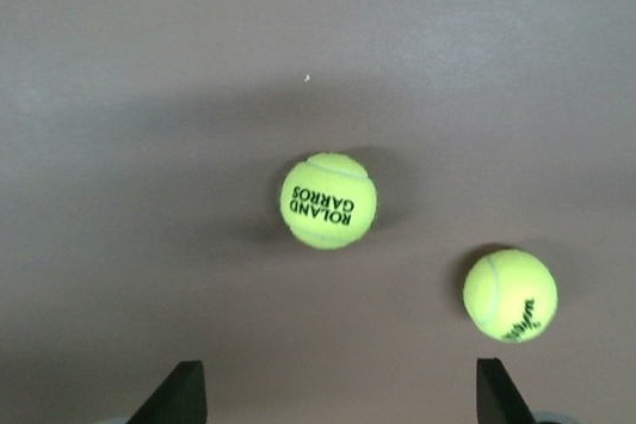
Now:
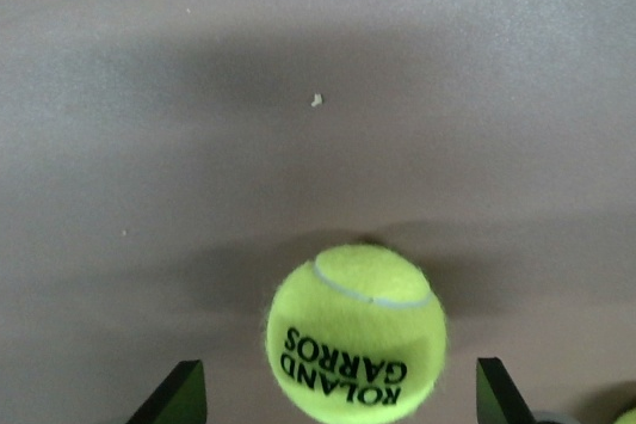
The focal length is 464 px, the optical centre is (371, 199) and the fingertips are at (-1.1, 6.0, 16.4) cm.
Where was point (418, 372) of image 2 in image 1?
[360, 209]
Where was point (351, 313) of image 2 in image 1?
[325, 176]
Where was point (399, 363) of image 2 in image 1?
[349, 201]
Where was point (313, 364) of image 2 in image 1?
[307, 201]
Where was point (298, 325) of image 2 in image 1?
[300, 184]
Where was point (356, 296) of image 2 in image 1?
[328, 169]
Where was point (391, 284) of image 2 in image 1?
[346, 166]
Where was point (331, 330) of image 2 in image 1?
[316, 184]
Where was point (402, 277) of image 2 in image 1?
[352, 164]
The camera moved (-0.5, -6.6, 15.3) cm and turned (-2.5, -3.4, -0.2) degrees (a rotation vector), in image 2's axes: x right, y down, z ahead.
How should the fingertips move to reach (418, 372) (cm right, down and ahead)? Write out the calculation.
Same point in image 1: (360, 209)
Lens distortion: small
Corrected for the turn = (360, 209) rotated by (2.5, 3.4, 0.2) degrees = (388, 189)
Shift in y = 189 - 372 = -183 px
Pixels from centre = 189 - 199 = -10 px
Depth = (focal length × move down - pixels from centre × move ahead) / shift = (464 × (-6.6) - (-10) × 15.3) / (-183) = (-3062.4 - (-153)) / (-183) = -2909.4 / (-183) = 15.9 cm
Right of the camera = (x - centre x) × depth / focal length = (418 - 371) × 15.9 / 464 = 1.6 cm
Down from the camera = (y - centre y) × depth / focal length = (372 - 199) × 15.9 / 464 = 5.9 cm
Offset = (right, down, depth) - fingertips = (1.6, 5.9, 15.9) - (-1.1, 6.0, 16.4) = (2.7, -0.1, -0.5) cm
Between the fingers? maybe
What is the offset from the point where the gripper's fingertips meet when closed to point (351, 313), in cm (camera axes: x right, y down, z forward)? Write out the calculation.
Same point in image 1: (325, 176)
Lens distortion: small
Corrected for the turn = (325, 176) rotated by (2.5, 3.4, 0.2) degrees = (353, 156)
Shift in y = 156 - 313 = -157 px
Pixels from centre = 156 - 199 = -43 px
Depth = (focal length × move down - pixels from centre × move ahead) / shift = (464 × (-6.6) - (-43) × 15.3) / (-157) = (-3062.4 - (-657.9)) / (-157) = -2404.5 / (-157) = 15.3 cm
Right of the camera = (x - centre x) × depth / focal length = (351 - 371) × 15.3 / 464 = -0.7 cm
Down from the camera = (y - centre y) × depth / focal length = (313 - 199) × 15.3 / 464 = 3.8 cm
Offset = (right, down, depth) - fingertips = (-0.7, 3.8, 15.3) - (-1.1, 6.0, 16.4) = (0.4, -2.2, -1.1) cm
Between the fingers? no
